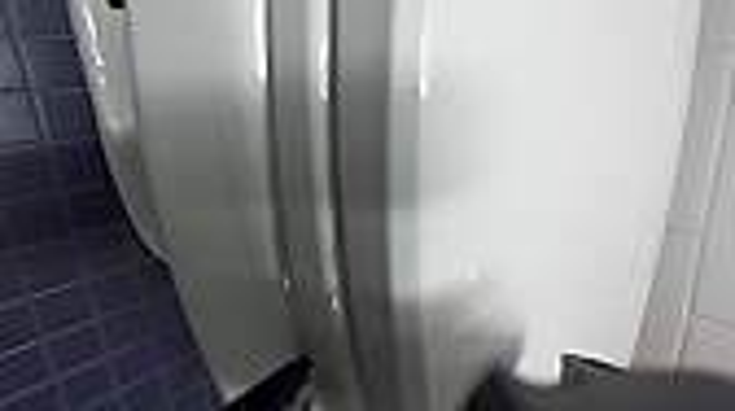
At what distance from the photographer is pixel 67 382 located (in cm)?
45.4

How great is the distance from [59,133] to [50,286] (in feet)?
0.552

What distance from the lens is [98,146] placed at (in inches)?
17.55

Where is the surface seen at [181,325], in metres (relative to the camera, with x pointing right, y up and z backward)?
(-0.252, -0.152, -0.545)

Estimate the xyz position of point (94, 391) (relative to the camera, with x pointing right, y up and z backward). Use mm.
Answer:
(-328, -214, -475)

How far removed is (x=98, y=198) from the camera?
1.484ft

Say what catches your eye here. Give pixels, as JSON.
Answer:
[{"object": "lid", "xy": [527, 163]}]

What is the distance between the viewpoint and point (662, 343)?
393 millimetres

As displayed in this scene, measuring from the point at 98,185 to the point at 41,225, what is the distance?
68mm

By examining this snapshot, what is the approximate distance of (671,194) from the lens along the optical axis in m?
0.360

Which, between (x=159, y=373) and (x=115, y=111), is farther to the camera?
(x=159, y=373)

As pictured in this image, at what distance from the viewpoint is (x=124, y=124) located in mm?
430

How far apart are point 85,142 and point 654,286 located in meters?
0.620

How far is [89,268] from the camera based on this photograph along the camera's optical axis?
0.455 m

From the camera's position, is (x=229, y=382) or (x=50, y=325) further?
(x=50, y=325)

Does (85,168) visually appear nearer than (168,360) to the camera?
Yes

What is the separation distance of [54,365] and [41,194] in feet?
0.639

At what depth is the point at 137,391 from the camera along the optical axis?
0.513m
